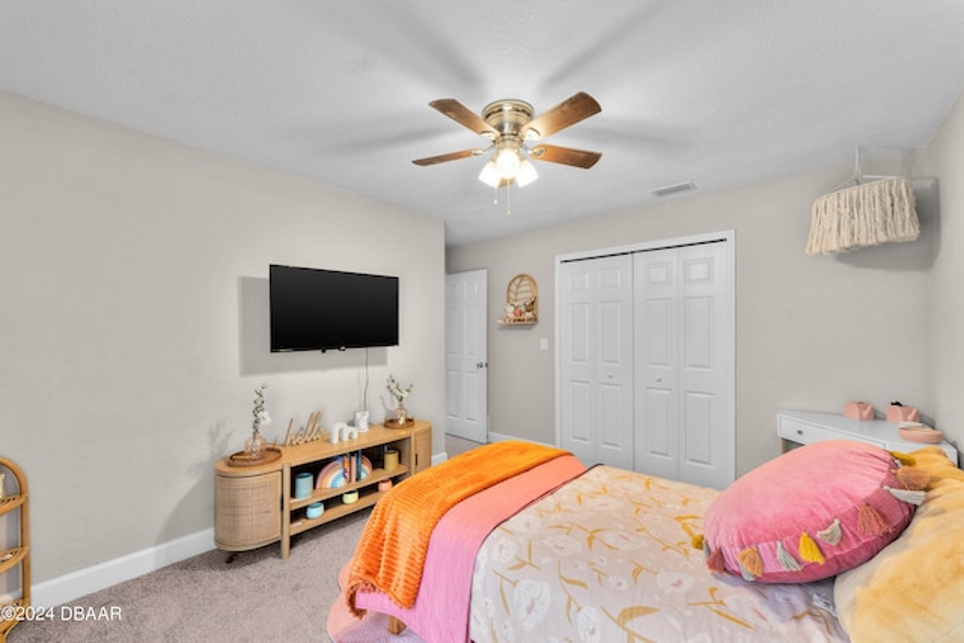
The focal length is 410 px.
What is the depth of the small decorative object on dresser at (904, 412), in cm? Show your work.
Opposite edges: (885, 413), (919, 413)
True span ≈ 20.1 cm
Span in pixels = 919 − 885 = 34 px
Distance = focal length × true span ÷ span in pixels = 410 × 20.1 ÷ 34 = 242.4 cm
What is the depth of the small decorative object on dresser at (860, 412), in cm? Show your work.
Opposite edges: (843, 411), (873, 411)
True span ≈ 18.9 cm
Span in pixels = 873 − 843 = 30 px
Distance = focal length × true span ÷ span in pixels = 410 × 18.9 ÷ 30 = 258.3 cm
